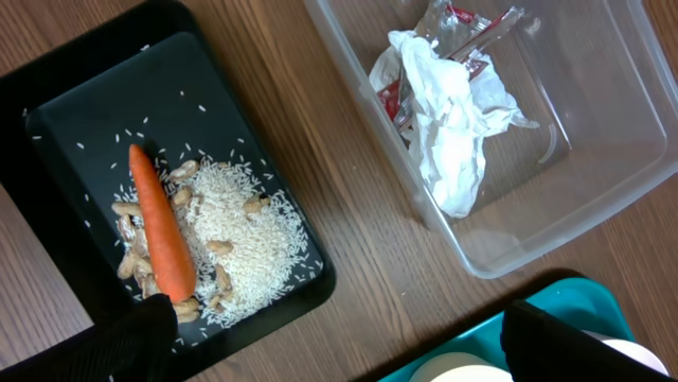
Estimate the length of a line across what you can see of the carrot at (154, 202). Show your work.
Real size ≈ 13.4 cm
Opposite edges: (138, 146), (182, 301)
Size in pixels = √((182 − 138)² + (301 − 146)²) = 161 px
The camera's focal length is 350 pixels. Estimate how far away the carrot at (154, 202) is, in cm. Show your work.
Distance = focal length × real size ÷ size in pixels = 350 × 13.4 ÷ 161 = 29.1 cm
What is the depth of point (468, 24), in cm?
29.0
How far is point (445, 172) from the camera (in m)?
0.279
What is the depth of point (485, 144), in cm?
31.9
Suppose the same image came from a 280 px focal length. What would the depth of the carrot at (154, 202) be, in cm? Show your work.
Distance = focal length × real size ÷ size in pixels = 280 × 13.4 ÷ 161 = 23.3 cm
